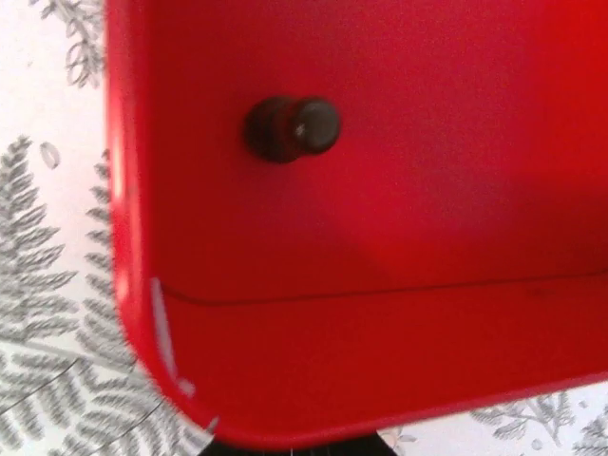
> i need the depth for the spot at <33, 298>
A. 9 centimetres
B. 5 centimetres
A
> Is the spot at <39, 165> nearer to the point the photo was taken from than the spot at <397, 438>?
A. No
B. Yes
B
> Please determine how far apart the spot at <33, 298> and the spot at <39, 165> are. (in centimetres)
3 centimetres
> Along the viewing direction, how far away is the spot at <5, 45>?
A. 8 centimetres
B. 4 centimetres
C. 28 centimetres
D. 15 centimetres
A
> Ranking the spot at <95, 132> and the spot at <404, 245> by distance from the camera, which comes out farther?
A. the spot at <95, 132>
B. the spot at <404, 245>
B
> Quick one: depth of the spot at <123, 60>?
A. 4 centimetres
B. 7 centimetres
A
